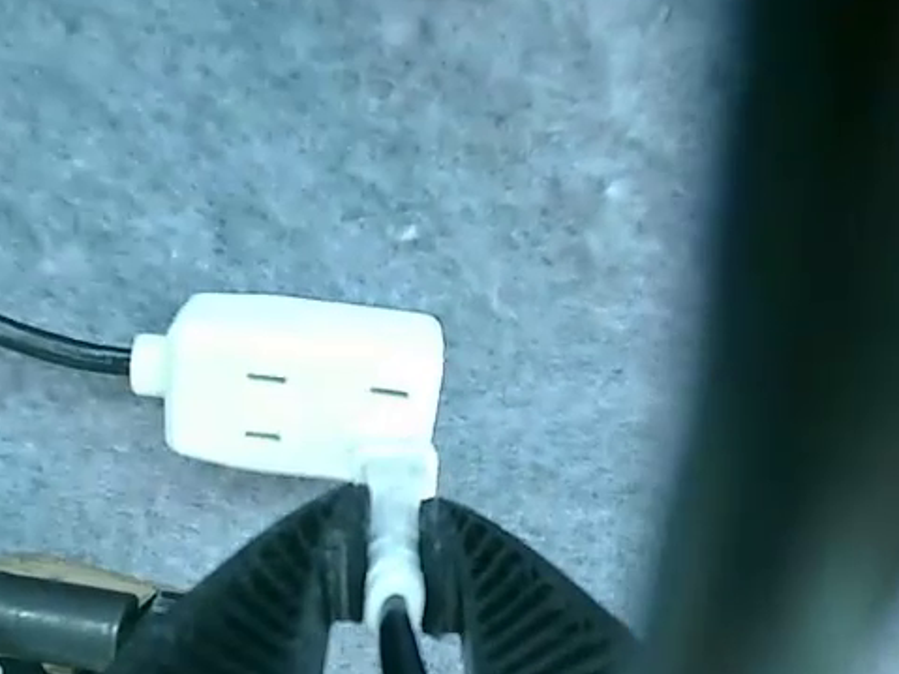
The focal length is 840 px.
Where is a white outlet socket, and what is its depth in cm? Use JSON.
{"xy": [304, 383], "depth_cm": 15.2}
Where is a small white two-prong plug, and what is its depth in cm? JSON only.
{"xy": [393, 573], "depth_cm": 11.8}
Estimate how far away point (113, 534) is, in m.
0.187
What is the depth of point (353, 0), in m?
0.139
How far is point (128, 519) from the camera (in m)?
0.186
